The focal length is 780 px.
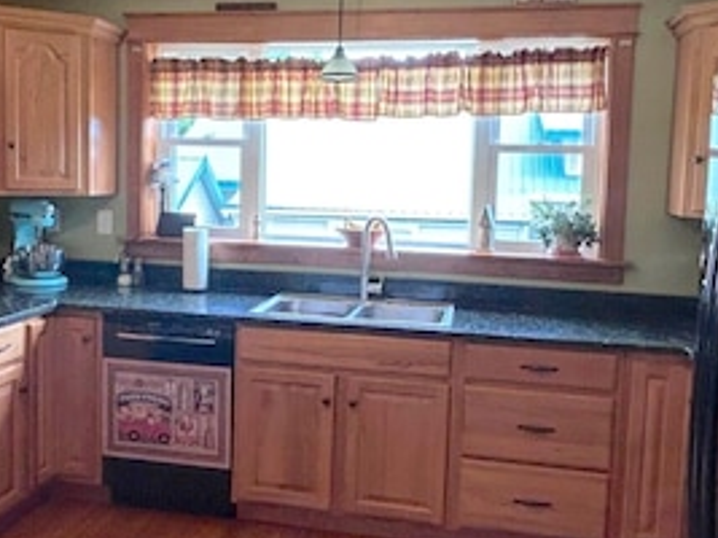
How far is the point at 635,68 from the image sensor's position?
10.6 ft

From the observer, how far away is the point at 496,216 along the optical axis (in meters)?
3.50

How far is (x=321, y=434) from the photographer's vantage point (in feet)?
10.0

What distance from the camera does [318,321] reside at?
119 inches

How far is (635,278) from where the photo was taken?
335 cm

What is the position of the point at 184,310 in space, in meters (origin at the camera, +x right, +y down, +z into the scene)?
(-0.71, 0.16, 3.12)

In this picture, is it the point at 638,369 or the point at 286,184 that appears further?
the point at 286,184

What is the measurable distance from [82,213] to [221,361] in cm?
120

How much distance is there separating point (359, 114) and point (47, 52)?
4.52ft

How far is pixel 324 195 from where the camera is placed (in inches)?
144

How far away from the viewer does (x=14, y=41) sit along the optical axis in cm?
323

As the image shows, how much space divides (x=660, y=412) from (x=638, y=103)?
4.17 ft

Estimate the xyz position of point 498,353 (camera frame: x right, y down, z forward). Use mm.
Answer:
(506, 305, 2922)

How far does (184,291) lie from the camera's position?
3.55m

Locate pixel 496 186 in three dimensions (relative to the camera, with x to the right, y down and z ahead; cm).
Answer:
(60, -37, 350)

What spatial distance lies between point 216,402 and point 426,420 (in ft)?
2.72

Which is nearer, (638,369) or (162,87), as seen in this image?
(638,369)

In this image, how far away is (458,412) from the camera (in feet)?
9.73

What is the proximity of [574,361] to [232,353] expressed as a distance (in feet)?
4.24

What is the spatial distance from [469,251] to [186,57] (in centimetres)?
158
